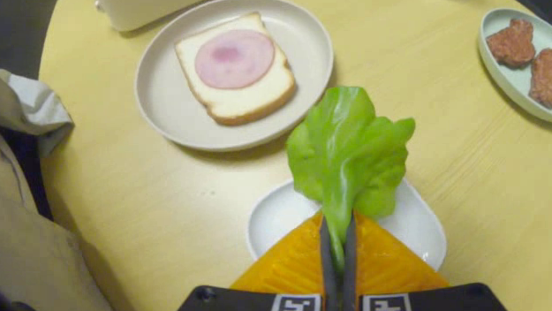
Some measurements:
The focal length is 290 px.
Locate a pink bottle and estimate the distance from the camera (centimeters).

I can't spot any pink bottle.

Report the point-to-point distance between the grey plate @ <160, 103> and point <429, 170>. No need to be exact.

27 centimetres.

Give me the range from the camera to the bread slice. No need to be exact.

25 centimetres.

